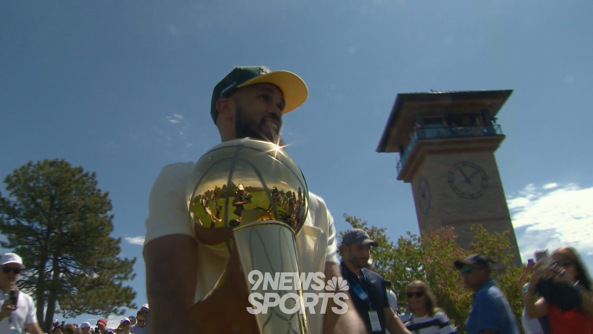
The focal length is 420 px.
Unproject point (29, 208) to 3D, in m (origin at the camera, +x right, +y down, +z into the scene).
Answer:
(-13.54, 2.09, 21.17)

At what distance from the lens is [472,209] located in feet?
78.0

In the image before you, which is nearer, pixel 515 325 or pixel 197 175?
pixel 197 175

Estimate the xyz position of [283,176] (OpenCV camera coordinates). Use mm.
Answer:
(-23, 18, 759)

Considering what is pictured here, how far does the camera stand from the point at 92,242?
2150cm

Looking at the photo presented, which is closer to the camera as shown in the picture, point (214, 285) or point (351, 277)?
point (214, 285)

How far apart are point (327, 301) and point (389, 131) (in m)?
28.0

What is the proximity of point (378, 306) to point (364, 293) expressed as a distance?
0.19 metres

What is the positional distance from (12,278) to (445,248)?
17956 mm

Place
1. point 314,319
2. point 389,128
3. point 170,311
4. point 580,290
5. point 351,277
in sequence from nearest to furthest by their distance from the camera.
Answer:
point 170,311
point 314,319
point 580,290
point 351,277
point 389,128

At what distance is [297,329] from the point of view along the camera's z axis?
63cm

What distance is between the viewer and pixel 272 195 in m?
0.73

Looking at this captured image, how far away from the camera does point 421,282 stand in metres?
4.46

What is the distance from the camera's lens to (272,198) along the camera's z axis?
0.73 m

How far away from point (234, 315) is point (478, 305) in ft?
9.90

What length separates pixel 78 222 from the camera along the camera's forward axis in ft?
70.2

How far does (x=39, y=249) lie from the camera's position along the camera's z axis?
66.1 feet

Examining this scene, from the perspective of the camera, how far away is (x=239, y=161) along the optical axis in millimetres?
737

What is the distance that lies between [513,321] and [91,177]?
24.5 meters

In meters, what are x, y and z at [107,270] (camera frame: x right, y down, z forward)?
(-9.91, 5.39, 21.83)

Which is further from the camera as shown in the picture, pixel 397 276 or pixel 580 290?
pixel 397 276

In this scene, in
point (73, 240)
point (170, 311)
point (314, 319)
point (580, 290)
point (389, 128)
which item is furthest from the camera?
point (389, 128)

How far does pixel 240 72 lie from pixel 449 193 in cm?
2469
